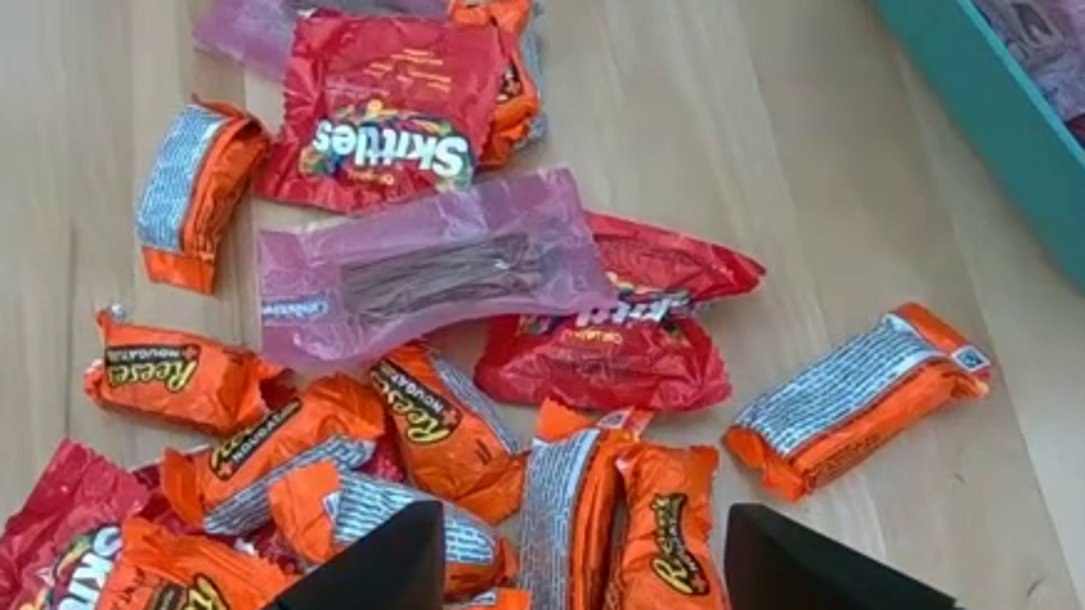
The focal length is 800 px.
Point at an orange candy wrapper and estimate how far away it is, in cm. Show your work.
Pixel: (912, 367)
Opposite edges: (744, 461), (964, 339)
Size in the image = √((964 - 744)² + (461 - 339)²) = 252 px
Real size ≈ 7.6 cm
Distance from the camera = focal length × real size / size in the image = 800 × 7.6 / 252 = 24.1 cm
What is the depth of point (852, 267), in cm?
25.9
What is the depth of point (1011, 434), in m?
0.238
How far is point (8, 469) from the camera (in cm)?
27.9
